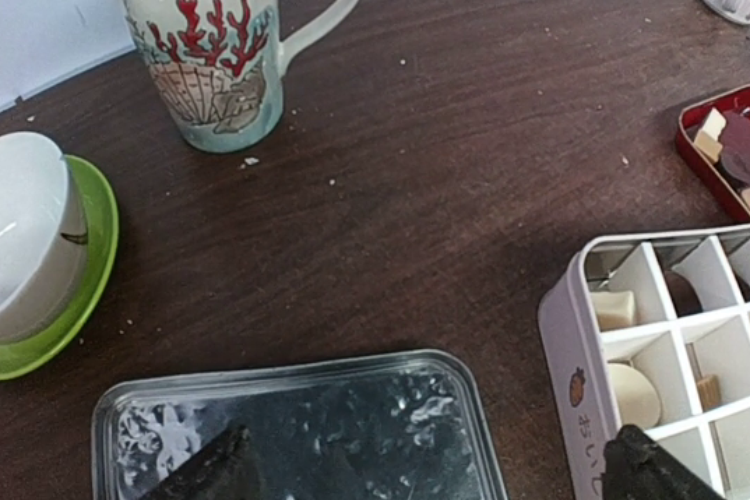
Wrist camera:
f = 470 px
If this image were displayed normally, would the white bowl at (x=27, y=212) show up on the right or left half?
Answer: Left
After spinning the image a half circle, would the white bowl at (x=27, y=212) lie left or right of centre?
Answer: Right
